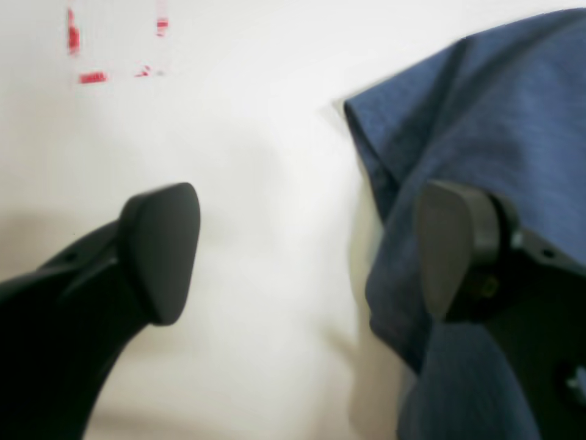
[request] how far away is the spot @ (560, 134) from pixel (216, 181)
Report lengths in mm. Answer in a sentence.
[reply] Measured point to point, pixel (216, 181) and the spot @ (560, 134) are 223 mm apart.
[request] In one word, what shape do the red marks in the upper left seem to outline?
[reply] Square
[request] In this image, which is closer: pixel (145, 220) or the spot @ (560, 134)? Answer in a sentence.
[reply] Depth-wise, of pixel (145, 220) and the spot @ (560, 134), the nearer is pixel (145, 220).
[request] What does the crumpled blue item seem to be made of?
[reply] Soft woven or knit cloth
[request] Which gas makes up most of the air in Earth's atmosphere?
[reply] Nitrogen
[request] How much farther from the viewer is pixel (265, 24) than pixel (378, 334)? Report lengths in mm. Answer in a sentence.
[reply] From the camera, pixel (265, 24) is more distant than pixel (378, 334) by 47 mm.
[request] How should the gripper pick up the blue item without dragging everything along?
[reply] Pinch a loose edge or fold gently and lift it slowly.
